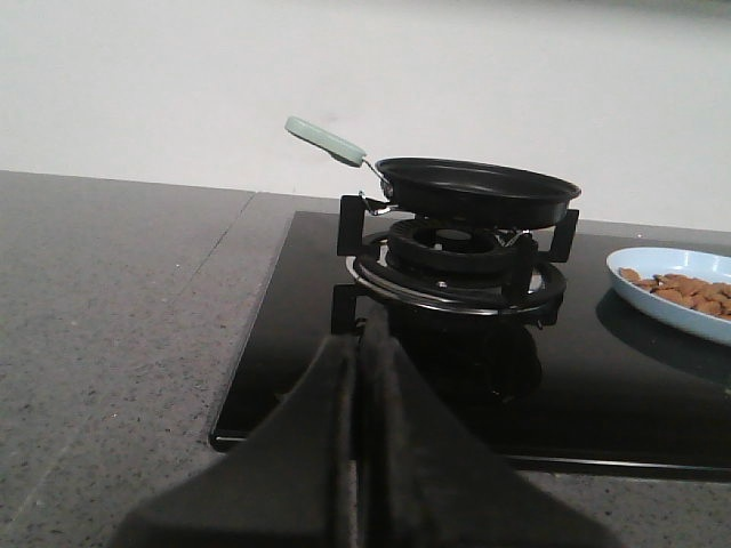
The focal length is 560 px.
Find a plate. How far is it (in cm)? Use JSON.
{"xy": [651, 262], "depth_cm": 53.6}
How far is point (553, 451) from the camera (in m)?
0.264
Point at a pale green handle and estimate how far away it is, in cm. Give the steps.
Position in the image: (344, 151)
Edge pixels: (287, 123), (362, 160)
Size in the image = sqrt((362 - 287)^2 + (160 - 123)^2) = 84 px
Real size: about 6.0 cm
Distance = focal length * real size / size in the image = 560 * 6.0 / 84 = 40.0 cm
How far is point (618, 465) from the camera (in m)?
0.260
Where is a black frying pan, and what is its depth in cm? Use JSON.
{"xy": [481, 194], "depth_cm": 38.2}
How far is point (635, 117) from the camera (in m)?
0.725
